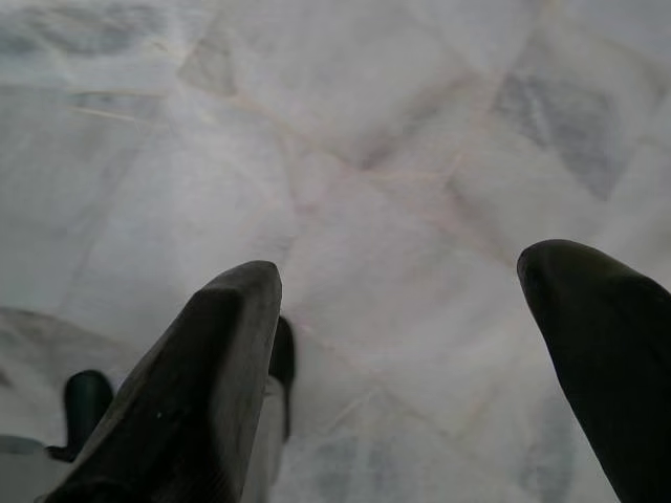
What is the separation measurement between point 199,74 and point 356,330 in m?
0.472

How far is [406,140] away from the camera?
26.81 inches

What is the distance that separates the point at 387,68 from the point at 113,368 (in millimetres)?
630

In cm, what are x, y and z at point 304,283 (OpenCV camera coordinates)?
(-4.9, 5.8, 65.6)

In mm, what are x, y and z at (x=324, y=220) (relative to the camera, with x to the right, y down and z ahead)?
(-18, -40, 664)

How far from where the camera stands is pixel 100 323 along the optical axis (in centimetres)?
63.5

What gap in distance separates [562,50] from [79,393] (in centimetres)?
97.1

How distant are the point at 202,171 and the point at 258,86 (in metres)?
0.161

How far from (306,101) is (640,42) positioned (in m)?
0.669

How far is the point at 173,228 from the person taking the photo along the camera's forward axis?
65.0 centimetres

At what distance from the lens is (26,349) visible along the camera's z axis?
62.7 cm

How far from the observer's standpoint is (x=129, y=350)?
63.5 cm

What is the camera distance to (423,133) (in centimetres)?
68.5

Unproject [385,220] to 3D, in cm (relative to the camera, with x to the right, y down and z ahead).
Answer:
(7.7, -4.0, 66.9)

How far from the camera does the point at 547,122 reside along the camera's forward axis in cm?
72.8

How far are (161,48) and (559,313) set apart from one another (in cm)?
74.5

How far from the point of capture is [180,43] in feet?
2.211

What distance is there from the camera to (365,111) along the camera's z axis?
681 mm
